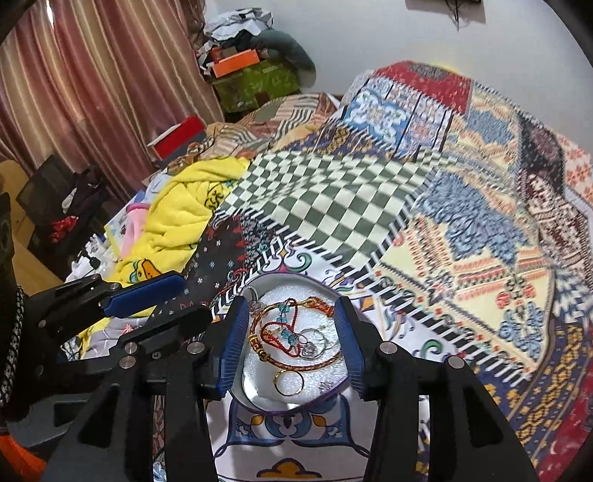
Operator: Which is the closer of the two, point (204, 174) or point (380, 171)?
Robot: In the comparison between point (204, 174) and point (380, 171), the closer to the camera is point (380, 171).
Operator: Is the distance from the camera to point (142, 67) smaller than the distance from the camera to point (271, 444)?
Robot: no
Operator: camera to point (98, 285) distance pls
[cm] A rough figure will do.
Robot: From the viewpoint of this photo, point (98, 285) is 12 cm away.
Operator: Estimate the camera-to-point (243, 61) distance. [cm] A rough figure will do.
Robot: The z-distance from the camera to point (243, 61) is 107 cm.
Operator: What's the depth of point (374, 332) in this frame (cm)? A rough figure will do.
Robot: From the lens, point (374, 332) is about 9 cm away.
